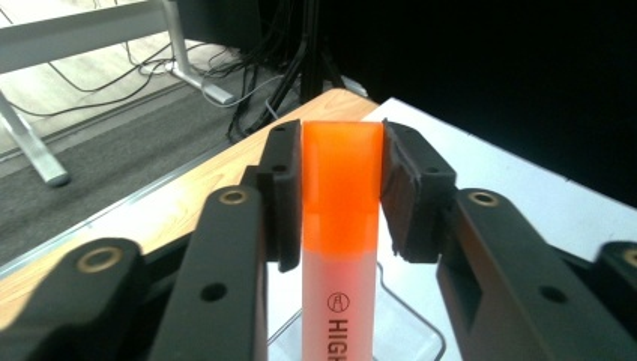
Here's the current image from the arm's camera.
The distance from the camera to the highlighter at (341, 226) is 9.0 cm.
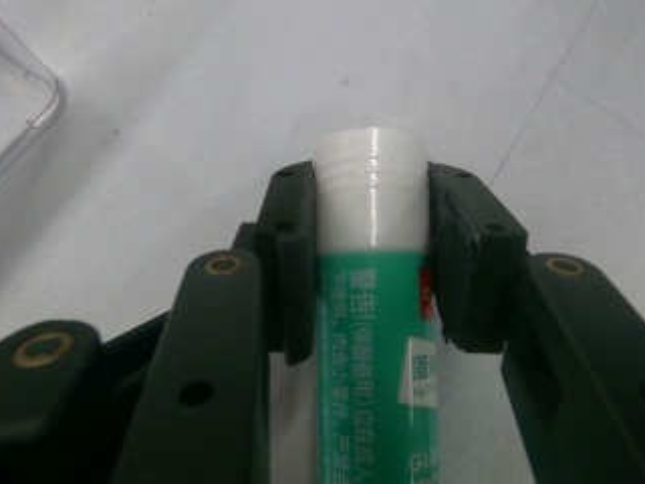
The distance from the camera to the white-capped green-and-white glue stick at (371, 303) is 8.4 cm.
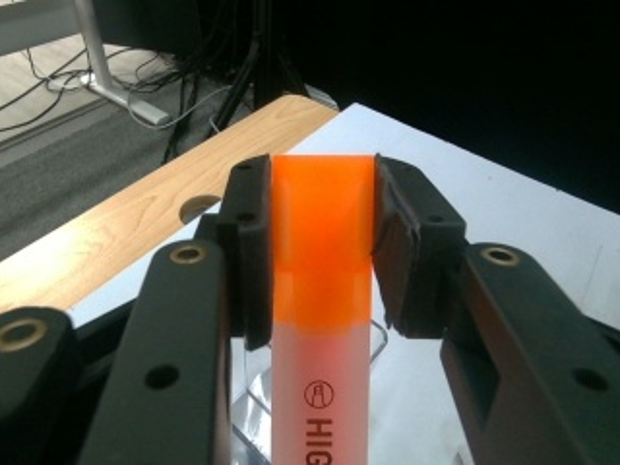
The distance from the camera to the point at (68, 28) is 146.7 cm.
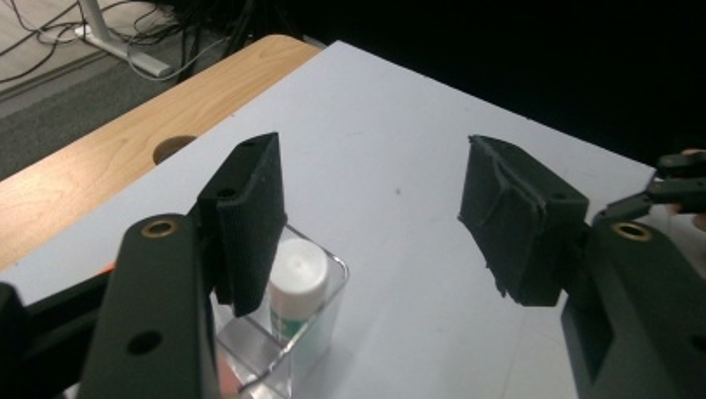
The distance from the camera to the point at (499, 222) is 9.7 cm.
